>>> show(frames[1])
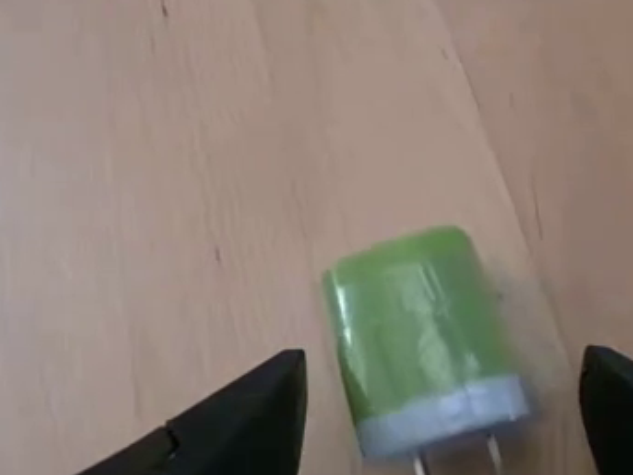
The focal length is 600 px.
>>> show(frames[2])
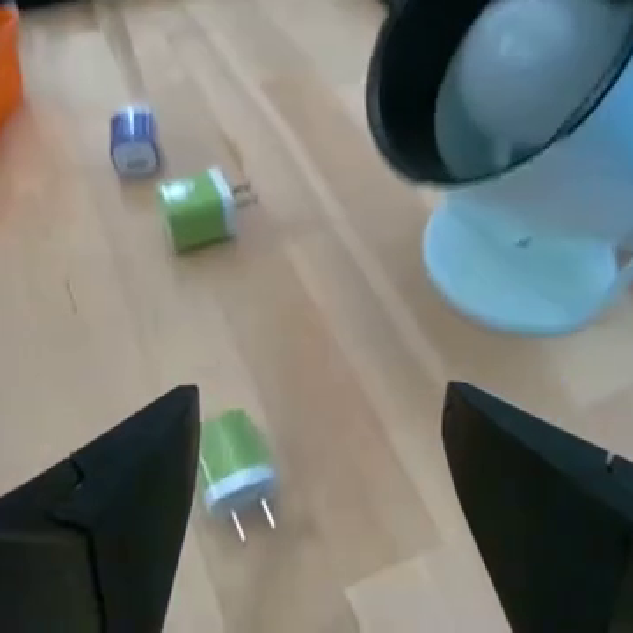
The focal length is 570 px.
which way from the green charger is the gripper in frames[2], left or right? right
